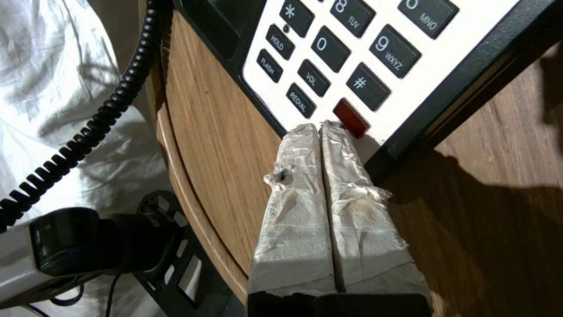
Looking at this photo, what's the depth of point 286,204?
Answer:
9.1cm
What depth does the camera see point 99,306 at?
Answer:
58.2cm
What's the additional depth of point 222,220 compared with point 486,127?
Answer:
13.9cm
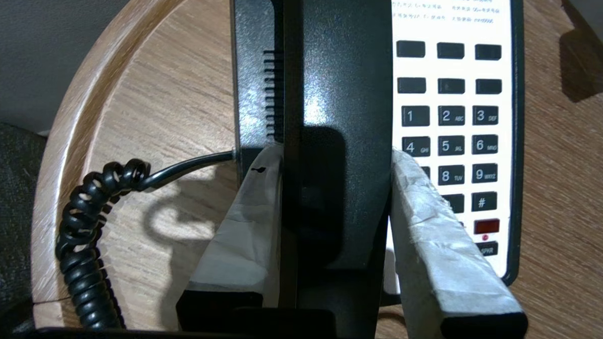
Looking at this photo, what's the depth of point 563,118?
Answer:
24.6cm
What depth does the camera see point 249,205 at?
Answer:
8.0cm
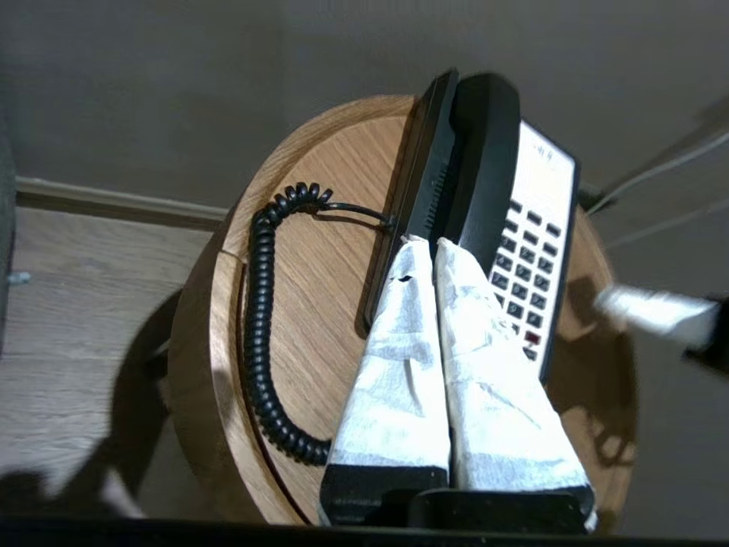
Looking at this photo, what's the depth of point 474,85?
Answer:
37.3cm
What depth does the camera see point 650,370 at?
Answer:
101.2cm
